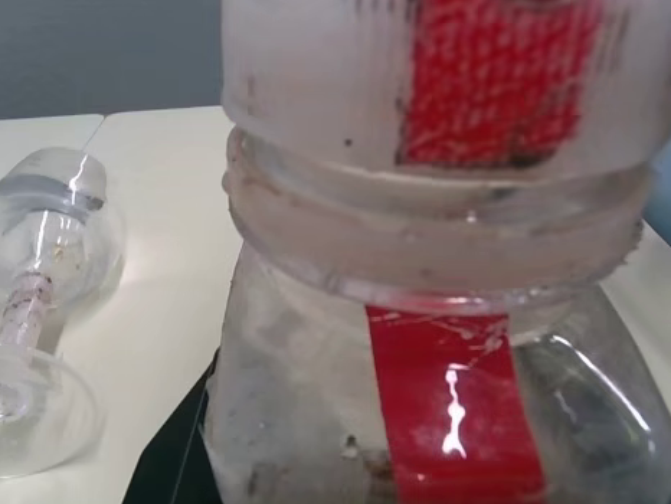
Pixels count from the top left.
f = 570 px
I want to know how far the spot at pixel (66, 344) is from the camera.
(1) 28 cm
(2) 79 cm
(3) 17 cm
(4) 47 cm
-> 1
I want to know how far the spot at pixel (30, 248) is from the camera.
(1) 12 cm
(2) 27 cm
-> 2
I want to know how far the spot at pixel (200, 465) is from the camera.
(1) 4 cm
(2) 6 cm
-> 2
I want to know how far the spot at pixel (125, 252) is from the camera.
(1) 17 cm
(2) 35 cm
-> 2
I want to know how far the spot at pixel (38, 498) is from the camera.
(1) 21 cm
(2) 11 cm
(3) 3 cm
(4) 6 cm
-> 1
I want to know how far the spot at pixel (72, 362) is from the camera.
(1) 49 cm
(2) 15 cm
(3) 9 cm
(4) 27 cm
-> 4
